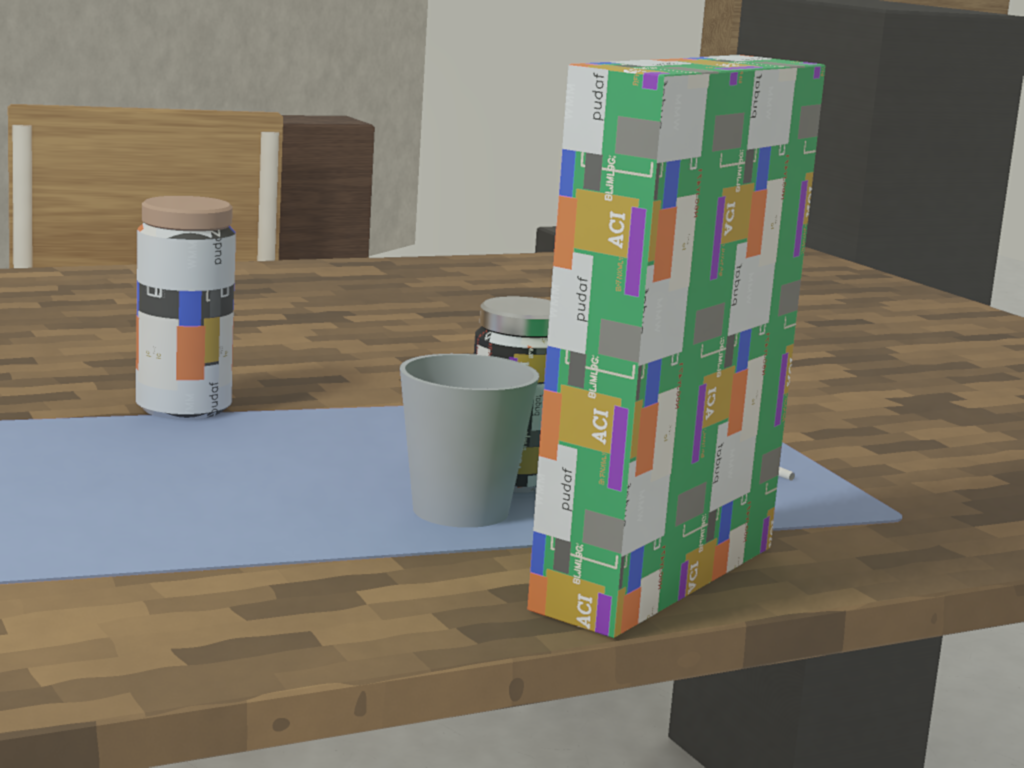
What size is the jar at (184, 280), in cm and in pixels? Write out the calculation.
Real span ≈ 15.8 cm
Endpoints: (181, 419), (187, 196)
Span in the image = sqrt((187 - 181)^2 + (419 - 196)^2) = 223 px
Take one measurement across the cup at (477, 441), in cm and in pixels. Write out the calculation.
Real span ≈ 7.1 cm
Endpoints: (407, 441), (524, 441)
Span in the image = 524 - 407 = 117 px
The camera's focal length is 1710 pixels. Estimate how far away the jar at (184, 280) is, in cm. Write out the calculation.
Depth = focal length * real span / span in the image = 1710 * 15.8 / 223 = 121.2 cm
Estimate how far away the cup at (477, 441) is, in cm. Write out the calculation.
Depth = focal length * real span / span in the image = 1710 * 7.1 / 117 = 103.8 cm
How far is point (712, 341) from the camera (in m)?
0.920
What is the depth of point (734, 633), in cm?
93.0
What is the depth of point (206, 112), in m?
2.686
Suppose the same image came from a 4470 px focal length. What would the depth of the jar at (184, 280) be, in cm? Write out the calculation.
Depth = focal length * real span / span in the image = 4470 * 15.8 / 223 = 316.7 cm
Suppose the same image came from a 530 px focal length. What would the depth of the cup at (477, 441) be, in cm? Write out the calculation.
Depth = focal length * real span / span in the image = 530 * 7.1 / 117 = 32.2 cm
